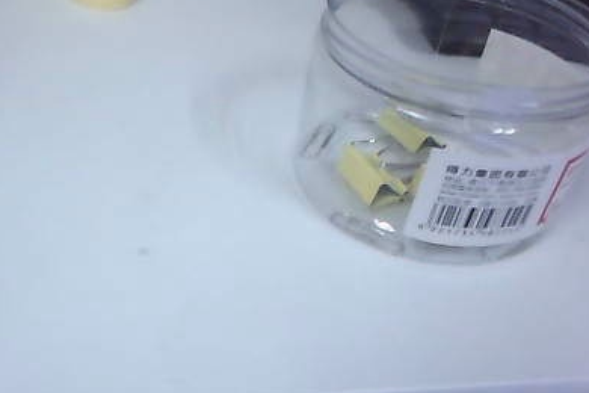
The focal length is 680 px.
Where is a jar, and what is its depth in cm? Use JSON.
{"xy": [465, 108], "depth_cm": 20.4}
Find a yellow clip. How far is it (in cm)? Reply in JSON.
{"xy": [378, 189], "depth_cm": 23.2}
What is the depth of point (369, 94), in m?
0.224
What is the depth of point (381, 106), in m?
0.221
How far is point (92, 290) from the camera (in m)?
0.218
